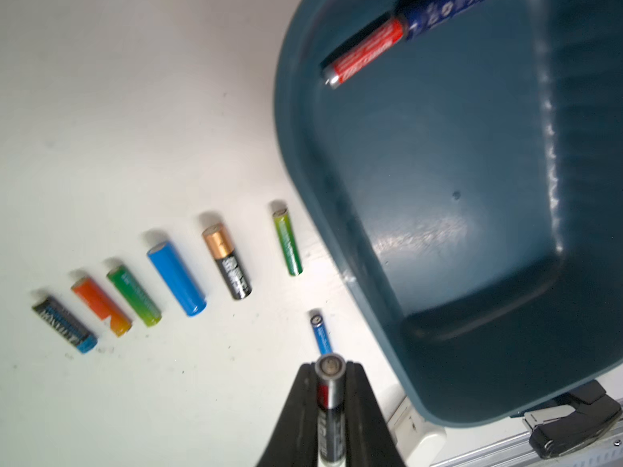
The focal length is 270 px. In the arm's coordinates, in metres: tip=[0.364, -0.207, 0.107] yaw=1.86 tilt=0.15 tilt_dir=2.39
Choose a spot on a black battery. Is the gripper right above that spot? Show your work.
Black battery: pixel (331, 396)
Going straight down, the gripper lands at: (336, 375)
Error right in the picture ≈ -0.003 m
Error up in the picture ≈ 0.006 m (measured parallel to the ground, though from here the point appears below the landing spot)
Picture right, in the arm's axes = (cos(yaw), sin(yaw)) = (cos(1.86), sin(1.86)) = (-0.285, 0.958)
Picture up, in the arm's axes = (-sin(yaw), cos(yaw)) = (-0.958, -0.285)
Move = error right × picture right + error up × picture up = -0.003 × (-0.285, 0.958) + 0.006 × (-0.958, -0.285) = (-0.005, -0.005) m
New position = tip + move = (0.364, -0.207) + (-0.005, -0.005) = (0.359, -0.212) m
Length of the move = √((-0.005)² + (-0.005)²) = 0.007 m
Lined up (within 0.02 m)? 0.007 < 0.02, so yes
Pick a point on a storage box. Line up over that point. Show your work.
Storage box: pixel (549, 124)
Going straight down, the gripper lands at: (336, 375)
Error right in the picture ≈ 0.148 m
Error up in the picture ≈ 0.072 m
Picture right, in the arm's axes = (cos(yaw), sin(yaw)) = (cos(1.86), sin(1.86)) = (-0.285, 0.958)
Picture up, in the arm's axes = (-sin(yaw), cos(yaw)) = (-0.958, -0.285)
Move = error right × picture right + error up × picture up = 0.148 × (-0.285, 0.958) + 0.072 × (-0.958, -0.285) = (-0.111, 0.121) m
New position = tip + move = (0.364, -0.207) + (-0.111, 0.121) = (0.253, -0.086) m
Length of the move = √((-0.111)² + 0.121²) = 0.164 m
Lined up before moving (within 0.02 m)? 0.164 ≥ 0.02, so no
